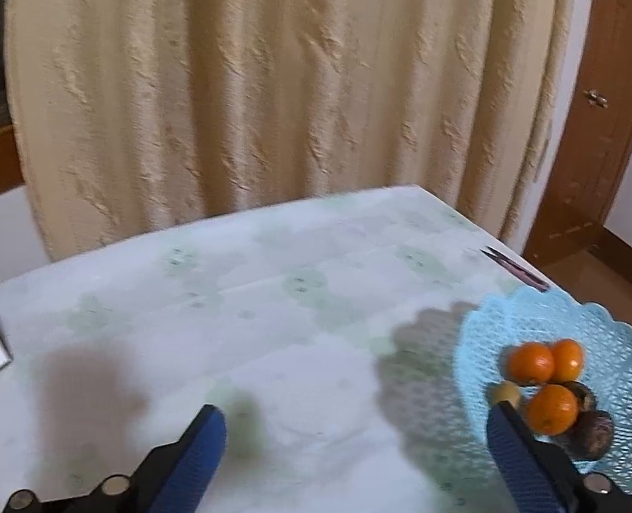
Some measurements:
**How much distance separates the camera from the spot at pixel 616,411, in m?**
0.229 m or so.

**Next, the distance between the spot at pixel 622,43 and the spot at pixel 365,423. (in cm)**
Close to 194.5 cm.

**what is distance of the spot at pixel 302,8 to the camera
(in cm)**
The spot at pixel 302,8 sits about 53.4 cm away.

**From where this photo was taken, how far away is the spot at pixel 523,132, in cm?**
Estimated at 84.1 cm.

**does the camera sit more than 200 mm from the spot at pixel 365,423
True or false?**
true

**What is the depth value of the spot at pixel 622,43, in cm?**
107.2 cm, roughly.

